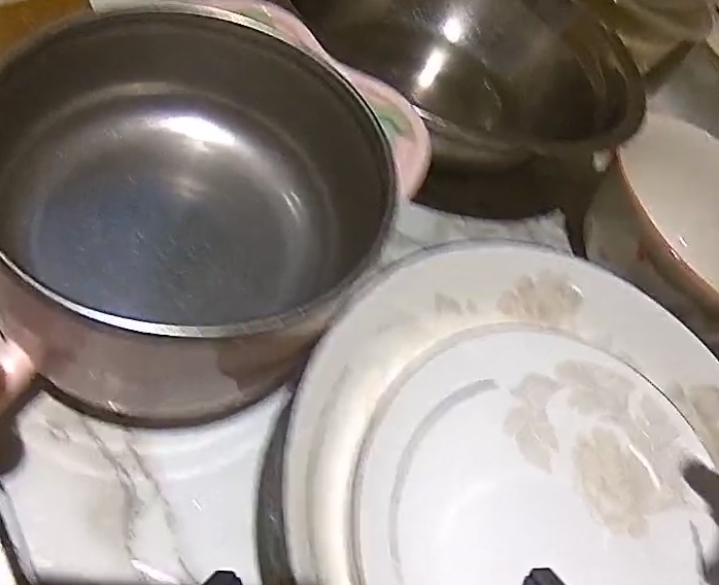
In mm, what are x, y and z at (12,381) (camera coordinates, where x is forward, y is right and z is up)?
(204, -100, -23)

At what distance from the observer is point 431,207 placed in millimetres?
340

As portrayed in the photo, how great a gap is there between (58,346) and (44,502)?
0.059 meters

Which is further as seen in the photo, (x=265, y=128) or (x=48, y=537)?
(x=265, y=128)

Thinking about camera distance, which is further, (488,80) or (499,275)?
(488,80)

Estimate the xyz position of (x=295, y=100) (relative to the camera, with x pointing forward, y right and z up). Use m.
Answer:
(0.255, -0.022, 0.065)

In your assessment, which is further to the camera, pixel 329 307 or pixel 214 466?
pixel 214 466

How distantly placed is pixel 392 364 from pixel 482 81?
0.217m

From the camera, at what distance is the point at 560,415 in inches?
11.02

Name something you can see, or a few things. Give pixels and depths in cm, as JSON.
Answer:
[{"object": "small floral plate", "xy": [475, 531], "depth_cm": 24.3}, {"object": "larger floral plate", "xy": [598, 295], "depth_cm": 29.0}]

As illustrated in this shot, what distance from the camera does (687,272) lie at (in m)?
0.291

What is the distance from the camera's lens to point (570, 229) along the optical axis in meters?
0.370

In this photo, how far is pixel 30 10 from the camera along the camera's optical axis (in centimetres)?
30.9

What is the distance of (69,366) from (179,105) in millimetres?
104

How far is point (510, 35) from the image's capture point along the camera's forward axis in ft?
1.329

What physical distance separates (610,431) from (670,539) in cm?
4.9

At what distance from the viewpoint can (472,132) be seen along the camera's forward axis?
0.926 feet

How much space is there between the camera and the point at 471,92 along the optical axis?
1.316 ft
